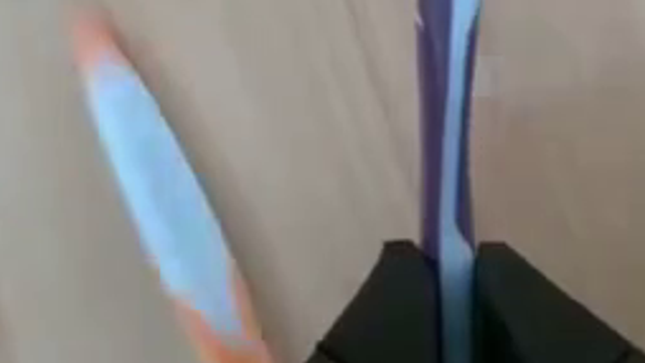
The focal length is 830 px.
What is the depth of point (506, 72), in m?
0.139
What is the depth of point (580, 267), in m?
0.135
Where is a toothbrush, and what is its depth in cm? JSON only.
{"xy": [184, 237], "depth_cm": 15.4}
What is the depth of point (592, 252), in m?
0.135
